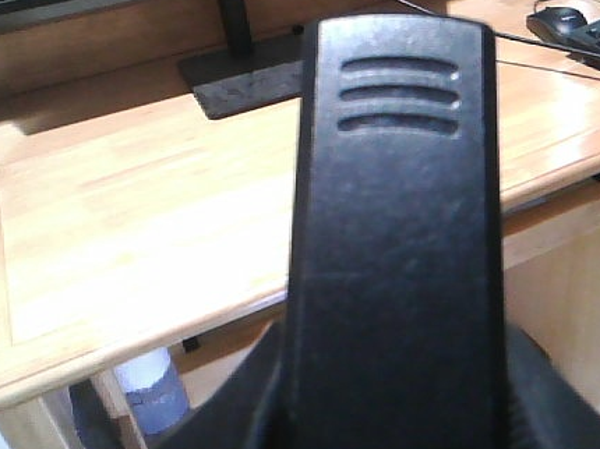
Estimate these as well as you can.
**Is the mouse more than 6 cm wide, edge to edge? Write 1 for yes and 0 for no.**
1

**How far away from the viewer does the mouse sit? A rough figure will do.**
It's about 91 cm away.

